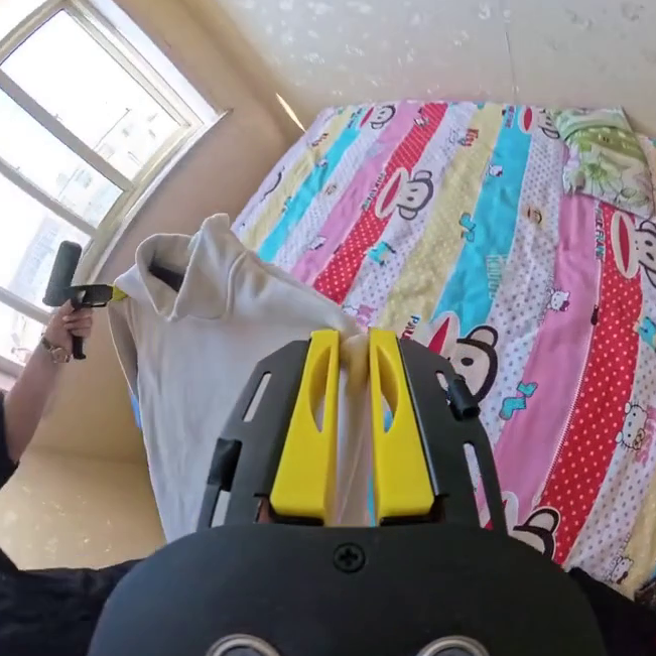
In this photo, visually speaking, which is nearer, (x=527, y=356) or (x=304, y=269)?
(x=527, y=356)

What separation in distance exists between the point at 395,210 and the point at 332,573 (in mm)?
842

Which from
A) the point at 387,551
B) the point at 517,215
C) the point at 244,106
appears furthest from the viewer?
the point at 244,106

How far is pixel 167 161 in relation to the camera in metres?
1.320

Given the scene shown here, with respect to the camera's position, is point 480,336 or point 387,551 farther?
point 480,336

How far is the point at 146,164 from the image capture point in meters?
1.302

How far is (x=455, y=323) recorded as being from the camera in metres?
0.552

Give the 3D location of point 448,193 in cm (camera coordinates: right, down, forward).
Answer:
(33.3, -38.0, 69.6)

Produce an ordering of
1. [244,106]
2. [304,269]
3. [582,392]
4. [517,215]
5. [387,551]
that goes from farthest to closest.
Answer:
[244,106] → [304,269] → [517,215] → [582,392] → [387,551]

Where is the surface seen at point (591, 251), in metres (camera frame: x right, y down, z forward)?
(0.599, -0.186, 0.457)

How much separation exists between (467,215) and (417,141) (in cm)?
43.1

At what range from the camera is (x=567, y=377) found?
40.2 centimetres

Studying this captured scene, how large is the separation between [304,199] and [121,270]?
3.382 feet

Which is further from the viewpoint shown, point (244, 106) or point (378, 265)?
point (244, 106)

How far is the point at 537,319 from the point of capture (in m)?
0.473

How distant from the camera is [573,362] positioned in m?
0.406

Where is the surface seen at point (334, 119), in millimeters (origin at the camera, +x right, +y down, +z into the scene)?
(15, -1043, 1193)

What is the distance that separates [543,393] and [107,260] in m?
1.767

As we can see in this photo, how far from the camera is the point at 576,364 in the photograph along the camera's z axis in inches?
15.81

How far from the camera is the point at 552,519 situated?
315mm

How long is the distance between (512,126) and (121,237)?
1748mm

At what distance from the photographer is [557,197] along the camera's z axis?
21.37 inches

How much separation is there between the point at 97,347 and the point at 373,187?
162.3 centimetres
